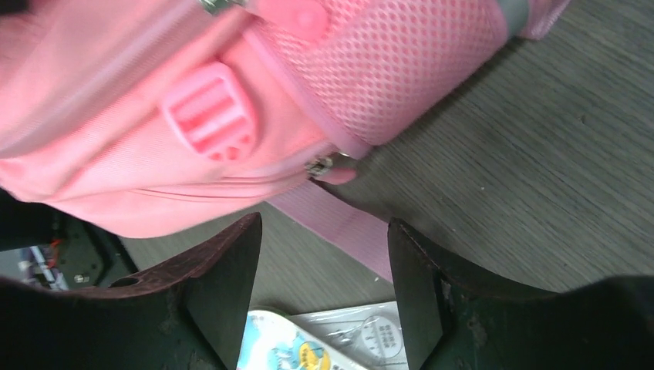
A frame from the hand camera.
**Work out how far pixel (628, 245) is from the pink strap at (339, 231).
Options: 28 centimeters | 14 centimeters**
14 centimeters

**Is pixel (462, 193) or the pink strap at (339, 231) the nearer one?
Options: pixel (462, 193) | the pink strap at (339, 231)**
pixel (462, 193)

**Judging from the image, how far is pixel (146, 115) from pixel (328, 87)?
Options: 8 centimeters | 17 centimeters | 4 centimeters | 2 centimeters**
8 centimeters

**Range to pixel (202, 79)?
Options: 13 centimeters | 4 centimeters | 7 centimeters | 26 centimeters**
13 centimeters

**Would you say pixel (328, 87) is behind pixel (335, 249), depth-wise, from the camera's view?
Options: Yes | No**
No

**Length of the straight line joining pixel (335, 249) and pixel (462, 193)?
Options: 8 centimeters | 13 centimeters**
8 centimeters

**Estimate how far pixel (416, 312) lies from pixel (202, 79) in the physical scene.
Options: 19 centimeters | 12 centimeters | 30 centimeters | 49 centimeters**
12 centimeters

